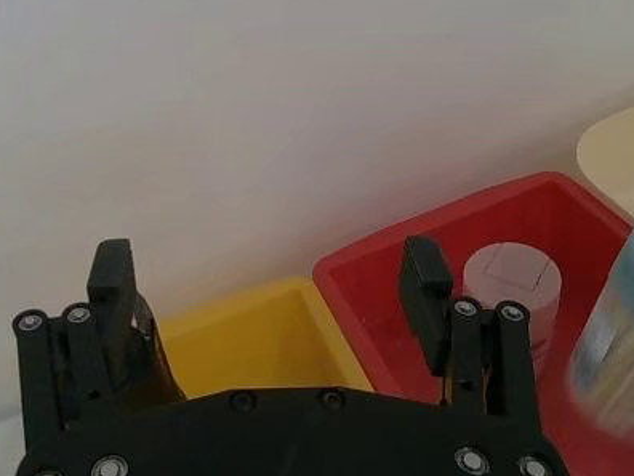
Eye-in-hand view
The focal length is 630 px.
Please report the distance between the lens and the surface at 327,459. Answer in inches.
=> 4.0 inches
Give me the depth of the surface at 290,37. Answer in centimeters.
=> 34.3 centimeters
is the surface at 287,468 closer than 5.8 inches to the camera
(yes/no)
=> Yes
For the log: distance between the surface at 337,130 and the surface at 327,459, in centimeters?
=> 30.8 centimeters
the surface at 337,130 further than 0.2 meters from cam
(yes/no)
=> Yes
